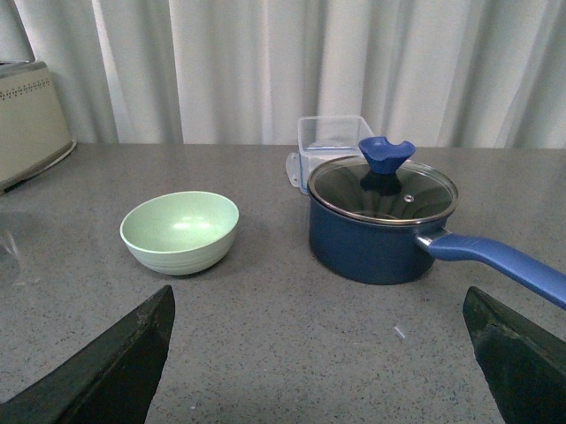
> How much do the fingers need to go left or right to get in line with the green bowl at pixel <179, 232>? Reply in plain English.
Seen from the wrist camera, the green bowl at pixel <179, 232> is offset from the fingertips by 0.145 metres to the left.
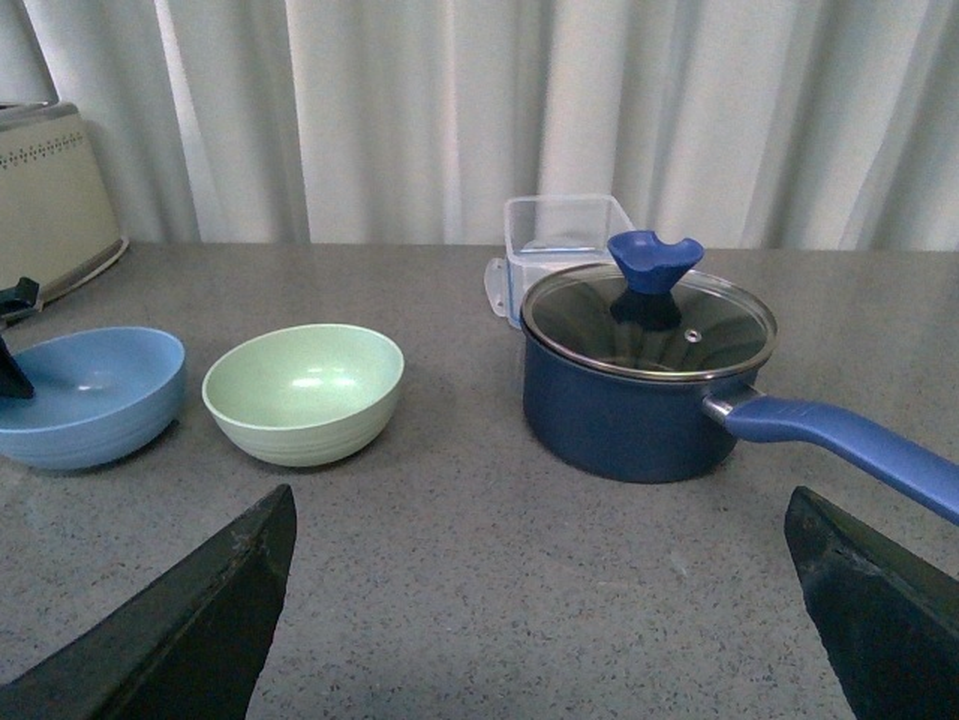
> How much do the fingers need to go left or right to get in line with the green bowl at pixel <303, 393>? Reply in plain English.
Seen from the wrist camera, the green bowl at pixel <303, 393> is offset from the fingertips by 0.146 metres to the left.
